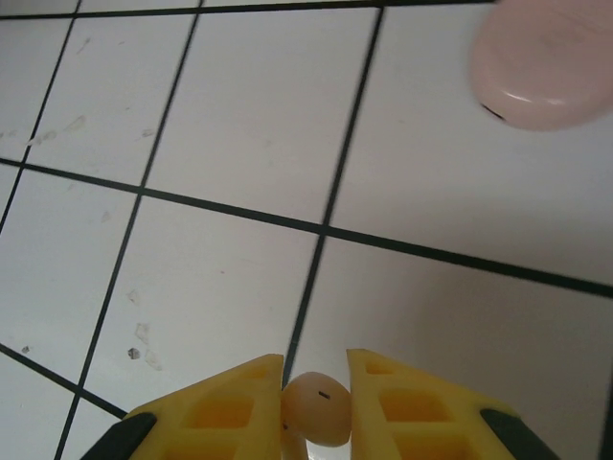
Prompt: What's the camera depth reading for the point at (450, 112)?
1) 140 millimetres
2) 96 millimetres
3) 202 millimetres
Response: 1

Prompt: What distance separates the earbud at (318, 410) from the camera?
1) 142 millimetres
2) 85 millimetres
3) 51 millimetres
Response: 2

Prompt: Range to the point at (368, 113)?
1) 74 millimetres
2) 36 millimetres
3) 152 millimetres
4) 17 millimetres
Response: 3

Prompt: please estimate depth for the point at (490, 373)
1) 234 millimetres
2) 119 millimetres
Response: 2

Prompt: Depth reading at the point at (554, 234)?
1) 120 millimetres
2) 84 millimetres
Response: 1

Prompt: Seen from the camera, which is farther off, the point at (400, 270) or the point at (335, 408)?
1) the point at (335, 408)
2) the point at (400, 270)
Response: 2

